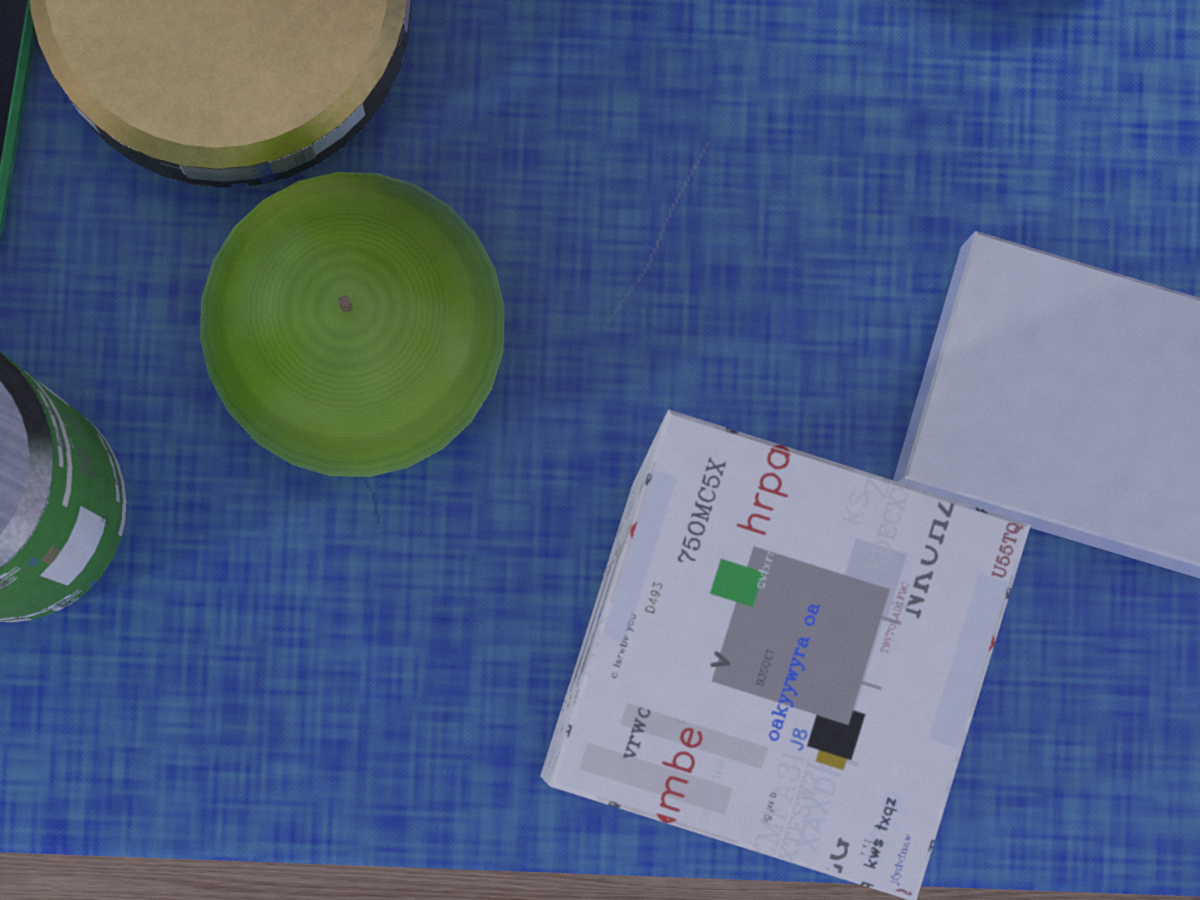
**camera distance: the box at pixel (785,654) less than pixel (370,196)? Write 1 for yes and 0 for no.**
1

**Estimate how far from the lens pixel (1000,776) is. Give it in mm.**
785 mm

**What's the distance from my viewpoint to pixel (171,144), in mm?**
758 mm

**Determine the additional camera distance of pixel (161,399) over pixel (630,769). Give it in mm.**
187 mm

